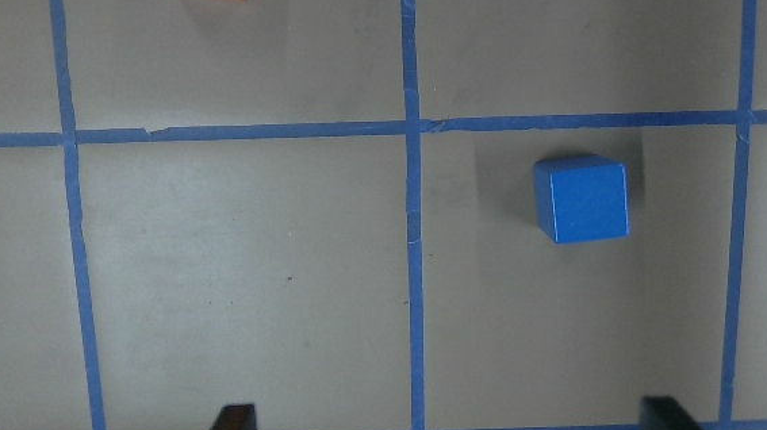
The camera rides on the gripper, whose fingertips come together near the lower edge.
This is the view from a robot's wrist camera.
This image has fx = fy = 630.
the blue block located at (x=582, y=207) less than 24 inches from the end effector fingertips
(Y/N)

Y

